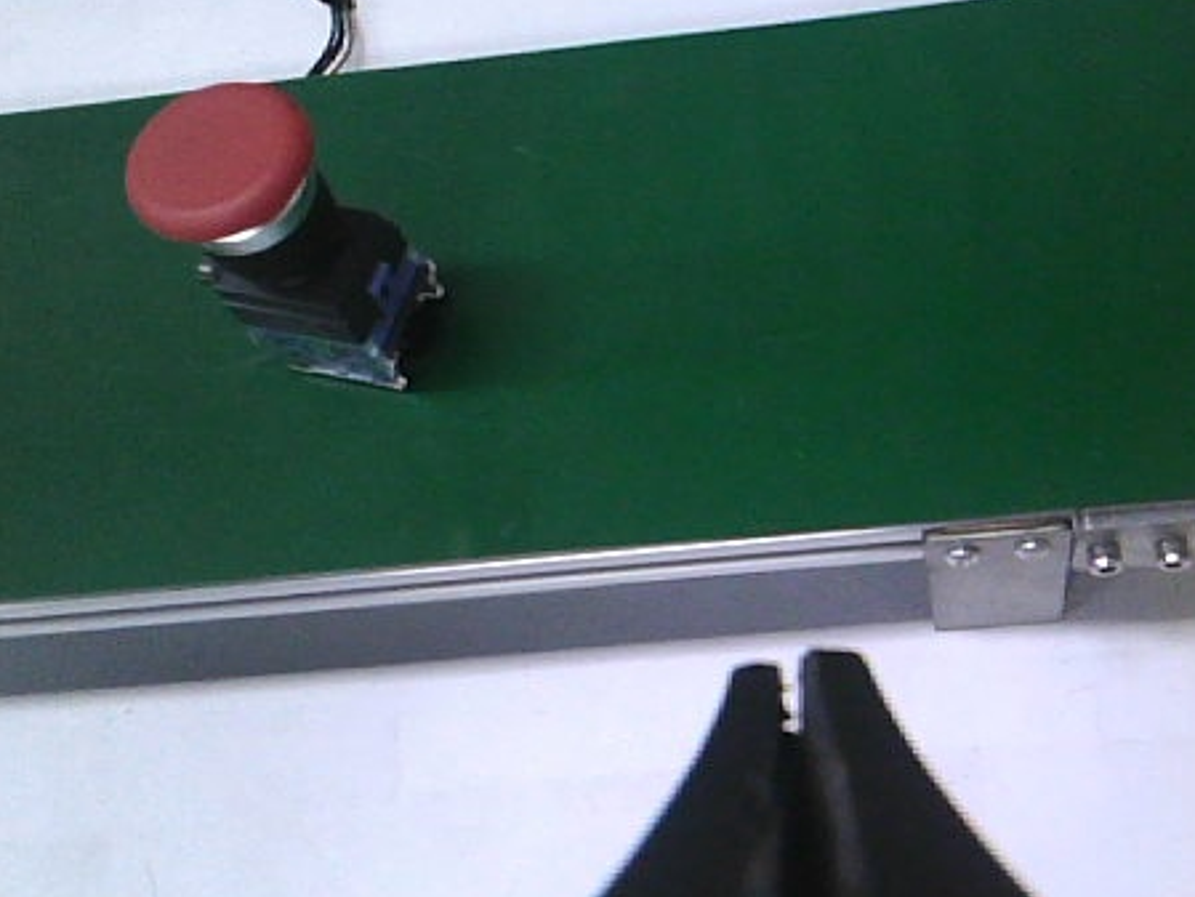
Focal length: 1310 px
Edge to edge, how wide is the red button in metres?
0.04 meters.
